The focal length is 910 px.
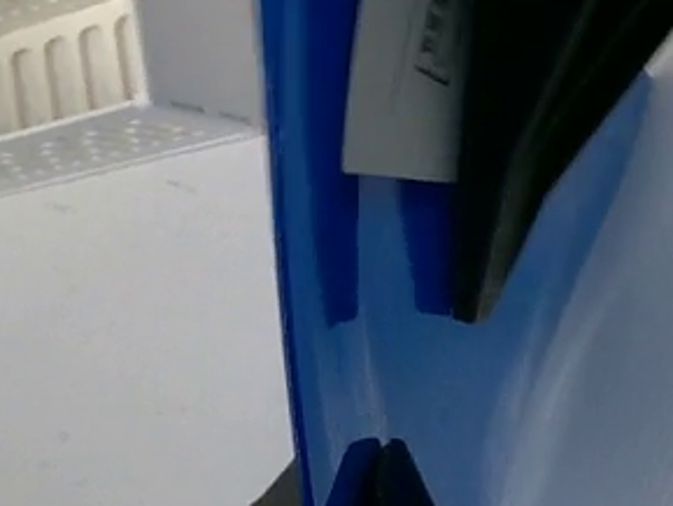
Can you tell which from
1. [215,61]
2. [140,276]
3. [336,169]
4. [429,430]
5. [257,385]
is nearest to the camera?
[336,169]

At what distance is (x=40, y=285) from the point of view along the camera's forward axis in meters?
0.49

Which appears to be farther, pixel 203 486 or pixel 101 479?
pixel 101 479

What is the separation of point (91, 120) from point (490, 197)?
25.2cm

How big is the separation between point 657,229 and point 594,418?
0.262 ft

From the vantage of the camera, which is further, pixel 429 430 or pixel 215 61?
pixel 215 61

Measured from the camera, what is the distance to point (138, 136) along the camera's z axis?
1.337 ft

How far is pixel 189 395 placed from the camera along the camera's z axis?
0.45m

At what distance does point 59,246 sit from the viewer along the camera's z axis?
0.49 m

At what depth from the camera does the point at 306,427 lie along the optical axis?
0.10 m

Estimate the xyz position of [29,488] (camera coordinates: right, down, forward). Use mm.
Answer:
(-169, 130, 501)

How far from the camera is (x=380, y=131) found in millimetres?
134

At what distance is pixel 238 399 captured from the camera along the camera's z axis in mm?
439

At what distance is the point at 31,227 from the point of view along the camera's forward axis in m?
0.50

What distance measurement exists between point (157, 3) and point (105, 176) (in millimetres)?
123

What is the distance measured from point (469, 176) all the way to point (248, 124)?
0.28 metres

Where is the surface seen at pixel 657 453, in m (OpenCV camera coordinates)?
(0.129, 0.080, 0.352)

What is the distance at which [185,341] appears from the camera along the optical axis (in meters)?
0.45

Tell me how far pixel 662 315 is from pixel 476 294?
0.21m

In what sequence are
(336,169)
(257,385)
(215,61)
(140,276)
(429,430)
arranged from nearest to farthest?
(336,169)
(429,430)
(215,61)
(257,385)
(140,276)

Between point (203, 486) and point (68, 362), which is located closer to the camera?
point (203, 486)

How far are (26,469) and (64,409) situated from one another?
0.04m

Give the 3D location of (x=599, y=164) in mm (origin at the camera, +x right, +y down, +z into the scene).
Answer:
(101, -33, 347)
